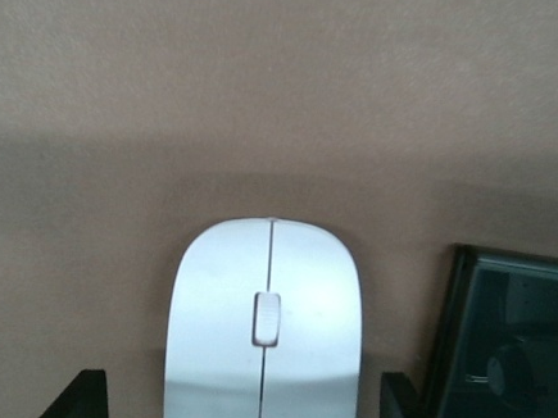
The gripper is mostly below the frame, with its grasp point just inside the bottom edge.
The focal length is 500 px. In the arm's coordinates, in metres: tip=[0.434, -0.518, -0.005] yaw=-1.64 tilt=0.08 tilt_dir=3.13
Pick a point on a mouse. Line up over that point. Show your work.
Mouse: pixel (262, 369)
Spot straight below the gripper: (243, 402)
Offset right in the picture ≈ 0.008 m
Offset up in the picture ≈ 0.022 m
Picture right, in the arm's axes = (cos(yaw), sin(yaw)) = (cos(-1.64), sin(-1.64)) = (-0.069, -0.998)
Picture up, in the arm's axes = (-sin(yaw), cos(yaw)) = (0.998, -0.069)
Move = offset right × picture right + offset up × picture up = 0.008 × (-0.069, -0.998) + 0.022 × (0.998, -0.069) = (0.021, -0.010) m
New position = tip + move = (0.434, -0.518) + (0.021, -0.010) = (0.455, -0.528) m
Distance to move = √(0.021² + (-0.010)²) = 0.023 m
Lined up to begin with (within 0.02 m)? 0.023 ≥ 0.02, so no
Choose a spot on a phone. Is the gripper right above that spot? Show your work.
Phone: pixel (552, 362)
Spot straight below the gripper: (243, 402)
Offset right in the picture ≈ 0.096 m
Offset up in the picture ≈ 0.018 m
Picture right, in the arm's axes = (cos(yaw), sin(yaw)) = (cos(-1.64), sin(-1.64)) = (-0.069, -0.998)
Picture up, in the arm's axes = (-sin(yaw), cos(yaw)) = (0.998, -0.069)
Move = offset right × picture right + offset up × picture up = 0.096 × (-0.069, -0.998) + 0.018 × (0.998, -0.069) = (0.011, -0.097) m
New position = tip + move = (0.434, -0.518) + (0.011, -0.097) = (0.445, -0.615) m
Distance to move = √(0.011² + (-0.097)²) = 0.098 m
Lined up (within 0.02 m)? 0.098 ≥ 0.02, so no
